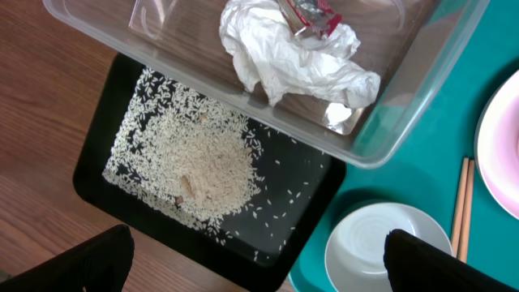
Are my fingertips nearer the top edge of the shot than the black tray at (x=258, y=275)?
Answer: yes
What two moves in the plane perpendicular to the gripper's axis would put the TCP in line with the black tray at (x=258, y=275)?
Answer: left 0.3 centimeters, then down 21.0 centimeters
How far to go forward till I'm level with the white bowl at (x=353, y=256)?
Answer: 14.4 centimeters
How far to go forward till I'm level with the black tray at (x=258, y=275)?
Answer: 14.8 centimeters
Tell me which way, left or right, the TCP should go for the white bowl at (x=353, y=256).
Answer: right
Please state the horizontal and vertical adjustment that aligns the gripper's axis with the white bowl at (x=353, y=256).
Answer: right 10.7 centimeters, then down 17.3 centimeters
